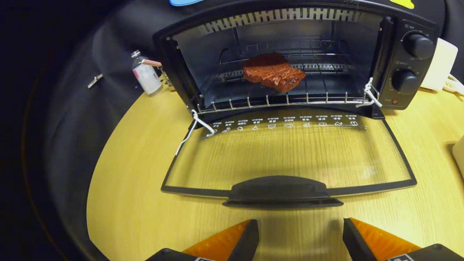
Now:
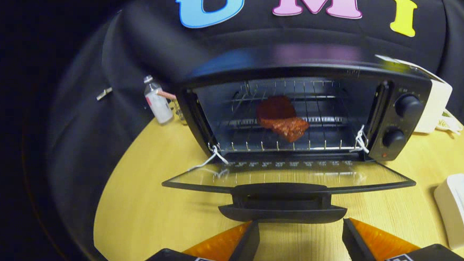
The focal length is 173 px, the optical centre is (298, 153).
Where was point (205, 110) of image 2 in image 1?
[187, 60]
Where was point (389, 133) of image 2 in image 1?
[399, 72]
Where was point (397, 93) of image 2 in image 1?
[403, 29]
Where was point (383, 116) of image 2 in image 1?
[390, 55]
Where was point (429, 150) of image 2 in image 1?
[440, 107]
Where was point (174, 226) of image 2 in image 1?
[158, 197]
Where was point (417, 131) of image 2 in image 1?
[425, 84]
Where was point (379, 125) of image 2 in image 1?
[387, 65]
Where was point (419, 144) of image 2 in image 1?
[428, 101]
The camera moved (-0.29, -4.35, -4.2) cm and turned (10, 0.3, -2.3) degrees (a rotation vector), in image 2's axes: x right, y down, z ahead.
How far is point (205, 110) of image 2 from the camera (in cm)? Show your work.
Match in image 1: (187, 60)
Lens distortion: too large to triangulate
Estimated depth ≈ 22.0 cm
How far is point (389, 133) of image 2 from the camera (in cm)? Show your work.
Match in image 1: (399, 72)
Lens distortion: too large to triangulate
Estimated depth ≈ 23.0 cm
